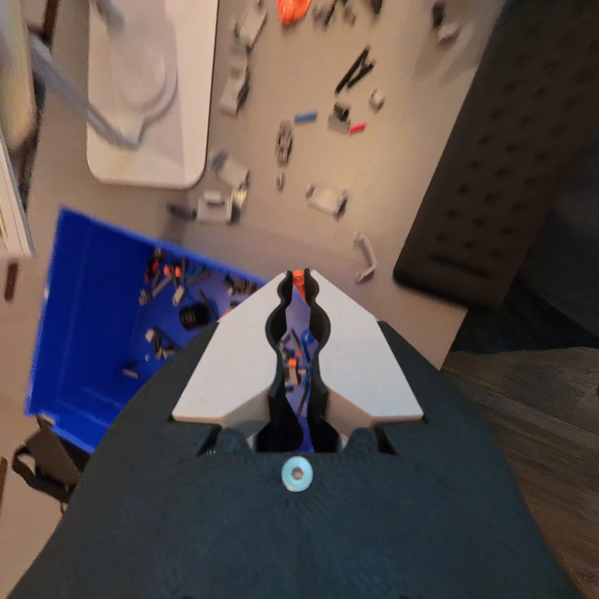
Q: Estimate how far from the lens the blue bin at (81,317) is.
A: Roughly 10.6 in from the viewpoint.
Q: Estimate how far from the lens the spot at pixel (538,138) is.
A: Roughly 8.3 in from the viewpoint.
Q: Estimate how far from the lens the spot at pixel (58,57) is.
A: Roughly 12.7 in from the viewpoint.
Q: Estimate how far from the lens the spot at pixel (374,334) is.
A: Roughly 3.5 in from the viewpoint.
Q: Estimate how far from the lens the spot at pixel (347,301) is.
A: Roughly 4.2 in from the viewpoint.
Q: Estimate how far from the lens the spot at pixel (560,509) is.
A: Roughly 37.7 in from the viewpoint.
